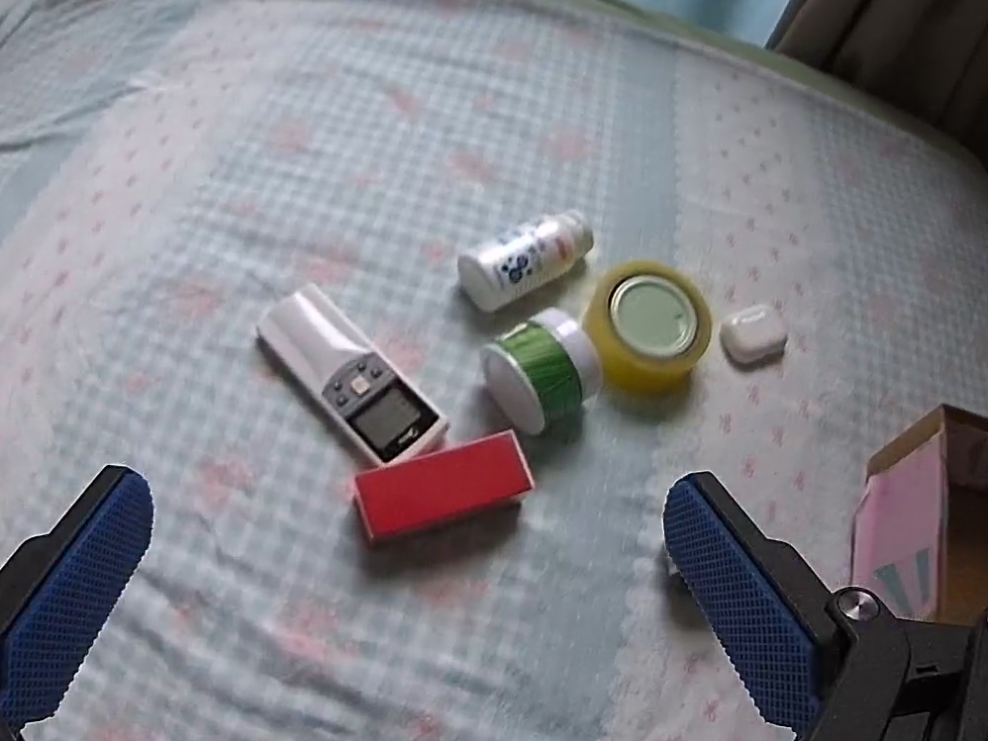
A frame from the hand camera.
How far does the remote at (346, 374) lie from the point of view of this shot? It's 41.9 centimeters away.
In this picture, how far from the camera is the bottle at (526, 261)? Approximately 44.7 centimeters.
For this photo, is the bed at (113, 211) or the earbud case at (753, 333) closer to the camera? Closer: the earbud case
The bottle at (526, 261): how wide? About 4.8 centimeters.
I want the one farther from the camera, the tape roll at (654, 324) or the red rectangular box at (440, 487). The tape roll is further.
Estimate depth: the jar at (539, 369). The jar at (539, 369) sits about 37.4 centimeters away.
